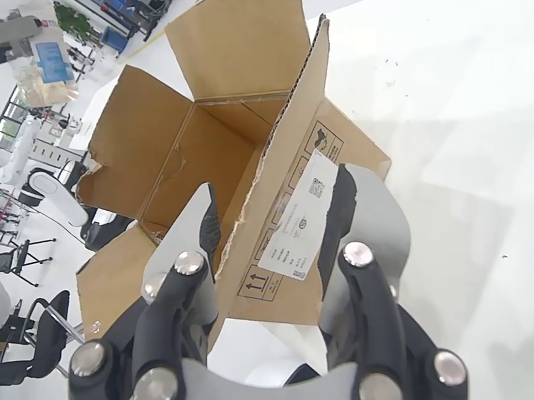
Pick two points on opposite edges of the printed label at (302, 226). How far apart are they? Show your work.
Real size ≈ 12.7 cm
Opposite edges: (280, 273), (333, 163)
Apparent size = √((333 − 280)² + (273 − 163)²) = 122 px
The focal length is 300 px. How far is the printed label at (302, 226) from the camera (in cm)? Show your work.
Distance = focal length × real size ÷ apparent size = 300 × 12.7 ÷ 122 = 31.2 cm
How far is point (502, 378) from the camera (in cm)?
23.8
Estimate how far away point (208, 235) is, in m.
0.103
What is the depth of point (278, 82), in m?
0.323
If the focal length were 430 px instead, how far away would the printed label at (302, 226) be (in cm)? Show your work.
Distance = focal length × real size ÷ apparent size = 430 × 12.7 ÷ 122 = 44.8 cm
